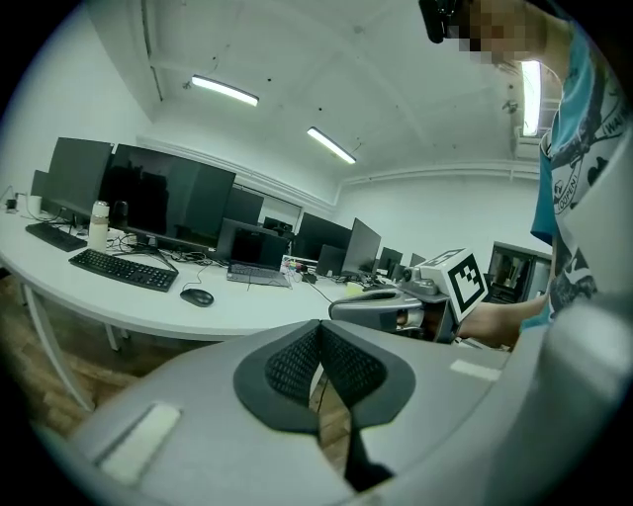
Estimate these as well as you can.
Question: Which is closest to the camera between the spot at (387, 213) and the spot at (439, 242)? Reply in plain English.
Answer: The spot at (439, 242) is closer to the camera.

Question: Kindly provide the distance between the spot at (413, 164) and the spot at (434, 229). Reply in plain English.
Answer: They're about 152 cm apart.

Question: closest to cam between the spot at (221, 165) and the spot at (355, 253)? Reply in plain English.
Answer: The spot at (355, 253) is the nearer one.

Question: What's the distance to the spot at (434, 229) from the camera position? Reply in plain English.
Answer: Depth: 219 cm.

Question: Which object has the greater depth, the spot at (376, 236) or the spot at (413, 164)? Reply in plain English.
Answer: I think the spot at (413, 164).

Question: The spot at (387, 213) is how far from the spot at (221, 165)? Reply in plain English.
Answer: Just about 359 cm.

